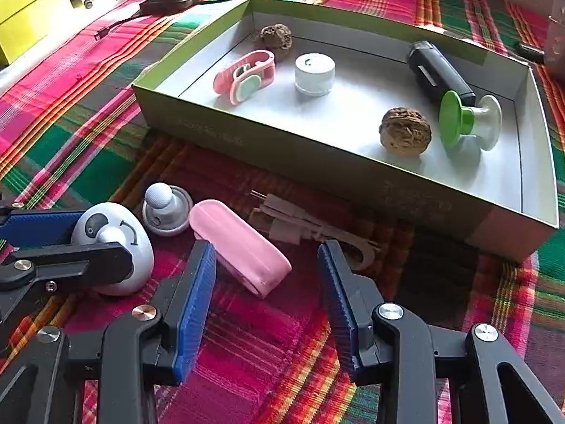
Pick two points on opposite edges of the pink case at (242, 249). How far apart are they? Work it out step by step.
Physical span ~ 4.8 cm
Opposite edges: (194, 204), (278, 283)
Apparent span = sqrt((278 - 194)**2 + (283 - 204)**2) = 115 px
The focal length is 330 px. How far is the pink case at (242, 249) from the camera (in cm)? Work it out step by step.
Depth = focal length * physical span / apparent span = 330 * 4.8 / 115 = 13.8 cm
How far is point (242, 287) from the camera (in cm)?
13.8
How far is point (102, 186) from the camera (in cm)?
18.3
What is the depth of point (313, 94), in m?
0.213
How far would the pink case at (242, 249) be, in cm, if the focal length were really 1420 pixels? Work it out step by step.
Depth = focal length * physical span / apparent span = 1420 * 4.8 / 115 = 59.3 cm
